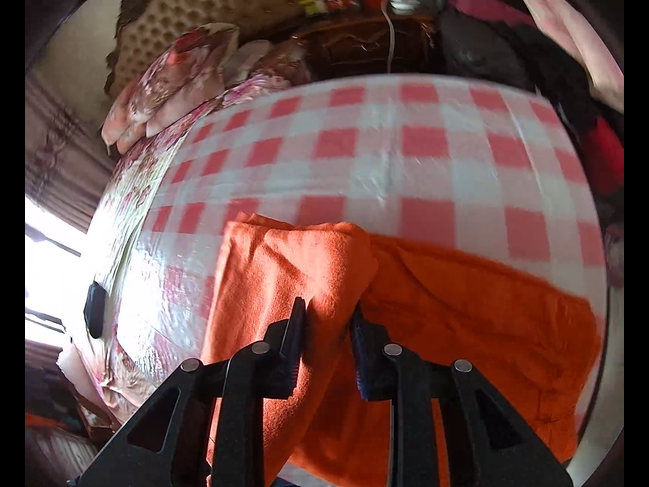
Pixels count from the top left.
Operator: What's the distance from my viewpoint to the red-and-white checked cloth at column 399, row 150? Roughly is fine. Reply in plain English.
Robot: The red-and-white checked cloth at column 399, row 150 sits about 0.25 m away.
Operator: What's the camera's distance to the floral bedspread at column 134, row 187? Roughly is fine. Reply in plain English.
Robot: About 0.80 m.
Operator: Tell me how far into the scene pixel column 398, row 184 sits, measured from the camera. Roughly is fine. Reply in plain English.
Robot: It's about 0.23 m away.
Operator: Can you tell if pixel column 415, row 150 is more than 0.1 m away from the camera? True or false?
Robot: true
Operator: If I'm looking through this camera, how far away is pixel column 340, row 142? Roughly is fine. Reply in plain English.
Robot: The camera is 0.28 m from pixel column 340, row 142.
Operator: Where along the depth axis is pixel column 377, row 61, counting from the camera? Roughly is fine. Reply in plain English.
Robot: The camera is 0.69 m from pixel column 377, row 61.
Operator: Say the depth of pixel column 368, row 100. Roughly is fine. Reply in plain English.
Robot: I'd estimate 0.29 m.
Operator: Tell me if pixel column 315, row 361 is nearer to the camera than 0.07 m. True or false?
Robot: false
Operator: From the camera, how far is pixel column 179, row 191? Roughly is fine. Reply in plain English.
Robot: 0.37 m or so.
